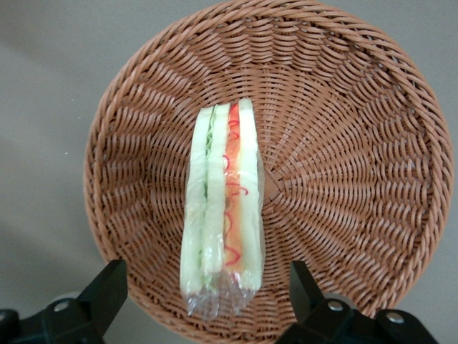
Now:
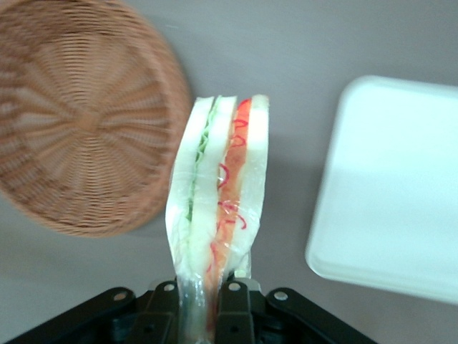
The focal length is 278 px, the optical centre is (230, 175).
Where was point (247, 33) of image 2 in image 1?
out of view
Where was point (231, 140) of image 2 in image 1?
moved
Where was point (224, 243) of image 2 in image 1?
moved
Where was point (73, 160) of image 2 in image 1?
hidden
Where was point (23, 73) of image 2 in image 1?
[207, 89]
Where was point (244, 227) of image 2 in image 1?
moved
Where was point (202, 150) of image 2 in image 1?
moved
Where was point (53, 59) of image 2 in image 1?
[257, 91]
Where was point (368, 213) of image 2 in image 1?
out of view
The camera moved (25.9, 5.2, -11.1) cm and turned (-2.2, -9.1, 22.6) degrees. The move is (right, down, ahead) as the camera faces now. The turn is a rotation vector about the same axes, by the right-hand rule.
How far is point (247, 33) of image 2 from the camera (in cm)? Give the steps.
In image 1: out of view, so can't triangulate
Depth ~ 33.4 cm
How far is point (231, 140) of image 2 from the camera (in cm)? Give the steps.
In image 1: it moved, so can't triangulate
Depth ~ 15.2 cm
